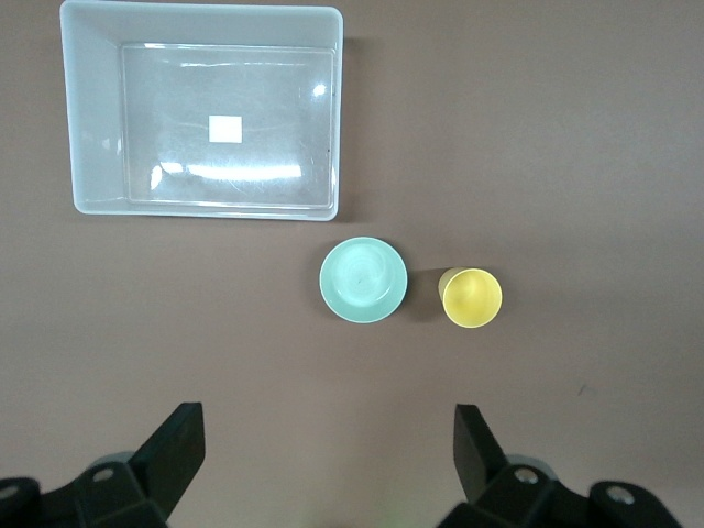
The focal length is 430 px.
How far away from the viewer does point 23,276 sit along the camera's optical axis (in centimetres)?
62.4

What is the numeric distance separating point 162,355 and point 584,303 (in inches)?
25.21

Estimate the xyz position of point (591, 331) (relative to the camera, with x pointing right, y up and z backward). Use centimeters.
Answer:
(35.5, -9.5, -63.8)

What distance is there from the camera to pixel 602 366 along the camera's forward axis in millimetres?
647

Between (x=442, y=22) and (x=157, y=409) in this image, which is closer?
(x=442, y=22)

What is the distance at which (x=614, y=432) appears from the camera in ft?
2.182

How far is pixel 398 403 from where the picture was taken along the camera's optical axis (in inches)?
25.90

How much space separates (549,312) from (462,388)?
17.3cm

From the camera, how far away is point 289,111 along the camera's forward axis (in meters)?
0.588

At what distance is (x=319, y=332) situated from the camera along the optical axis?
2.098 ft

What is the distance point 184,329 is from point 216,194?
0.208 meters

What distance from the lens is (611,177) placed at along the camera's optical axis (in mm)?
602

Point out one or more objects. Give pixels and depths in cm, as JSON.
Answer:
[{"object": "cup", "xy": [472, 299], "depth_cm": 58.0}]

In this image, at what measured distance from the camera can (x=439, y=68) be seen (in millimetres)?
578

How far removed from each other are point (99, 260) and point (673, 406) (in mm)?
901

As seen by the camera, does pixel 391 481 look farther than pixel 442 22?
Yes

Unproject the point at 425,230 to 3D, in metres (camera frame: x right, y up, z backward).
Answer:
(0.100, 0.055, -0.615)
